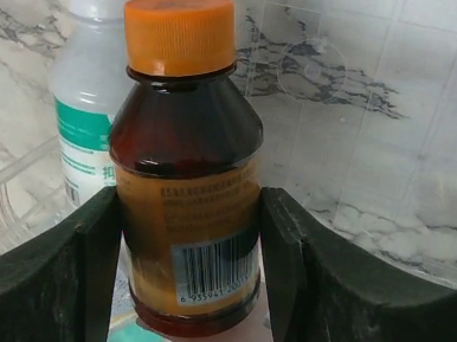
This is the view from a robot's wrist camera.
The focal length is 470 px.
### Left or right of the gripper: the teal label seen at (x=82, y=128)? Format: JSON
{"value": "left"}

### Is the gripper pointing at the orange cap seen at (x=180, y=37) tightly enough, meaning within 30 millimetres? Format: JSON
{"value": false}

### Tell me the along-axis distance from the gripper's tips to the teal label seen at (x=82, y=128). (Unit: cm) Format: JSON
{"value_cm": 2.0}

